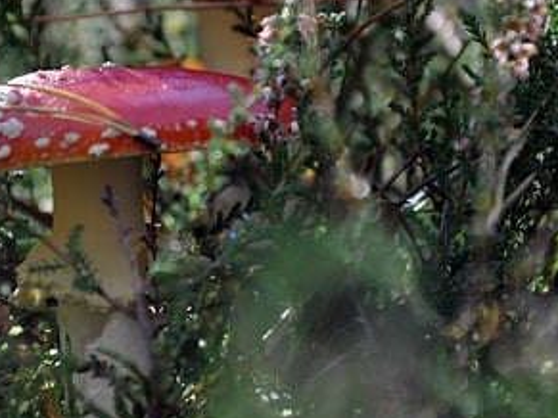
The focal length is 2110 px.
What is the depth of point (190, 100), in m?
0.482
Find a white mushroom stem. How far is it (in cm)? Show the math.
Pixel: (104, 257)
Edge pixels: (94, 146), (98, 409)
Apparent size = √((98 − 94)² + (409 − 146)²) = 263 px
Real size ≈ 6.6 cm
Depth = focal length × real size / apparent size = 2110 × 6.6 / 263 = 53.0 cm
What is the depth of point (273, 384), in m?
0.431
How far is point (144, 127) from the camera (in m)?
0.476
